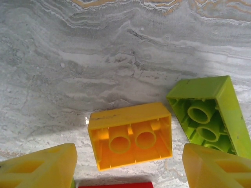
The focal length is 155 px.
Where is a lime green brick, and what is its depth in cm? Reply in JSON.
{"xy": [208, 113], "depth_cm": 8.4}
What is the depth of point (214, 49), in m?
0.102
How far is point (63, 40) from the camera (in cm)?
8.9
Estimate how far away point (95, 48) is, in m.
0.093
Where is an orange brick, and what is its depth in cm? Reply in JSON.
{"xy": [130, 135], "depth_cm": 9.5}
